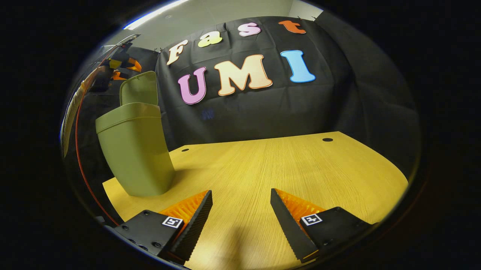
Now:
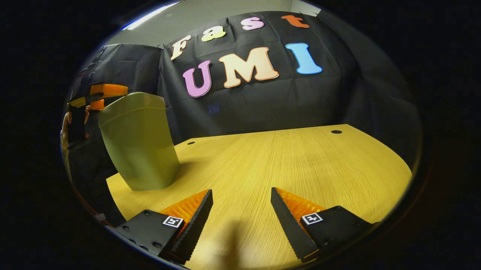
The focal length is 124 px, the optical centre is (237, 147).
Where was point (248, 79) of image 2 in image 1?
[242, 88]
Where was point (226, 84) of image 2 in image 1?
[220, 92]
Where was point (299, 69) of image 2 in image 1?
[292, 78]
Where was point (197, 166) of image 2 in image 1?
[192, 173]
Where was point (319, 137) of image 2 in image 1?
[310, 145]
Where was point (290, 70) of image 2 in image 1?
[283, 78]
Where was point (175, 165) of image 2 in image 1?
[171, 172]
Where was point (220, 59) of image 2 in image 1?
[215, 66]
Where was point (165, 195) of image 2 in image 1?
[163, 201]
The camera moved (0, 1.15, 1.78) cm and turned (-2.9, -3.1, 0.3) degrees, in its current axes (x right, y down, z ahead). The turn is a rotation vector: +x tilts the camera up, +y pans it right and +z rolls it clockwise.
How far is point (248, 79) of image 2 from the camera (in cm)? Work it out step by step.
Same point in image 1: (242, 88)
Lens distortion: too large to triangulate
Depth ≈ 61.5 cm
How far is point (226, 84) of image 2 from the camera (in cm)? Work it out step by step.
Same point in image 1: (220, 92)
Lens distortion: too large to triangulate
Depth ≈ 67.7 cm
